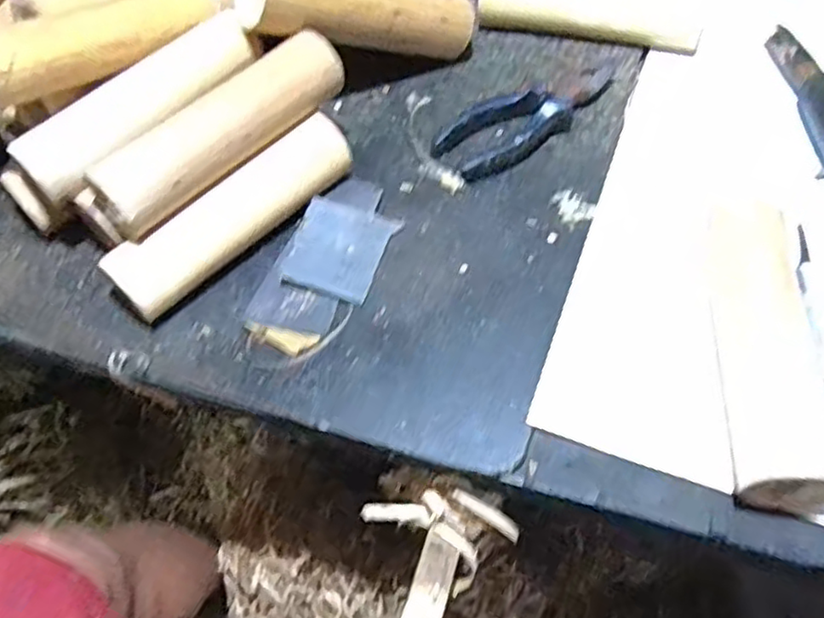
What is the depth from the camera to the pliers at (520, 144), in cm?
52.2
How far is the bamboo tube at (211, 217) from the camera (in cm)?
46.9
